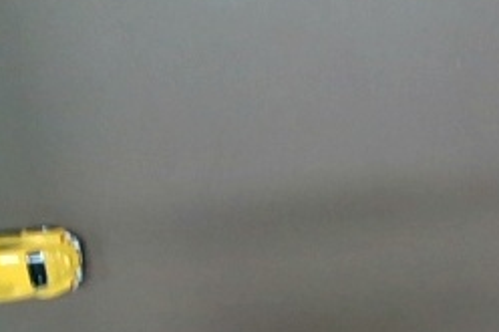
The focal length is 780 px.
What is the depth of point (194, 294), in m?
0.556
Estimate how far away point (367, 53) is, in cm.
51.0
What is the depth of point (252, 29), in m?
0.506
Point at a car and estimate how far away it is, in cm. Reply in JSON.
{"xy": [5, 268], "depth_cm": 51.9}
